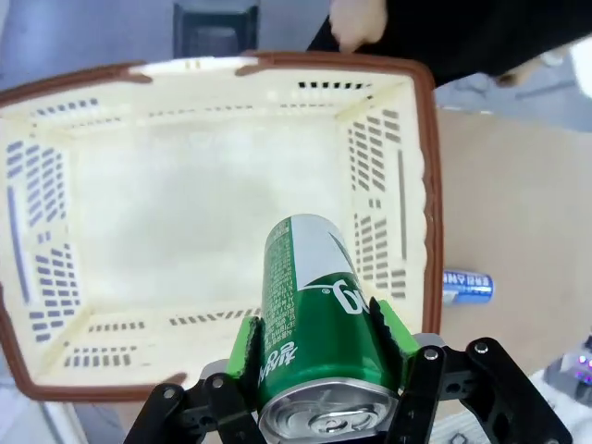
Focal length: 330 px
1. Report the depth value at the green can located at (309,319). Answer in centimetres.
around 11.7 cm
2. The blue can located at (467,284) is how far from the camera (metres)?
around 0.499 m
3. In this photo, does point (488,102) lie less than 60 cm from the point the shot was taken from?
no
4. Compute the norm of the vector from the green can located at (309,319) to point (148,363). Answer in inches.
around 8.9 in
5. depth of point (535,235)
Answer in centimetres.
around 57.4 cm
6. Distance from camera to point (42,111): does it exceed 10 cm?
yes
